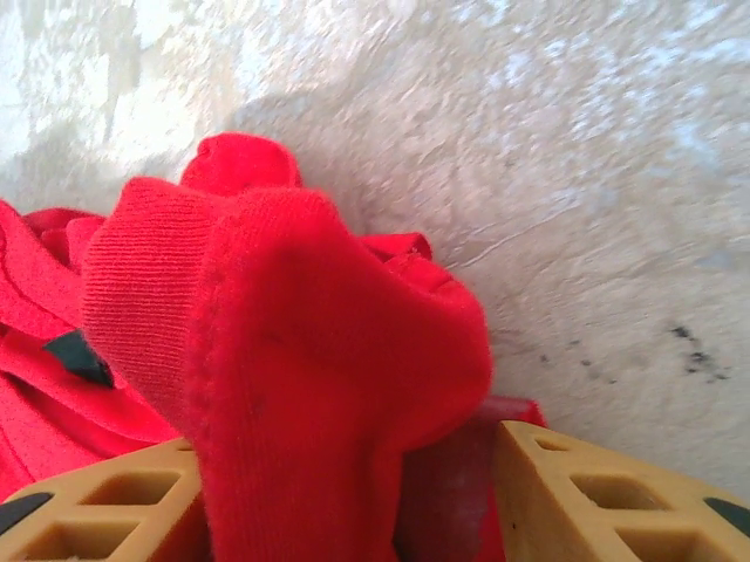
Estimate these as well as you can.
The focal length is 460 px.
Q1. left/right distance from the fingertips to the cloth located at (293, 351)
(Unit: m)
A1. 0.010 m to the left.

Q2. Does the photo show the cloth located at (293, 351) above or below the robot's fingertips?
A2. Above.

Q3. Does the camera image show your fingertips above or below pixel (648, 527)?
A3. Above.

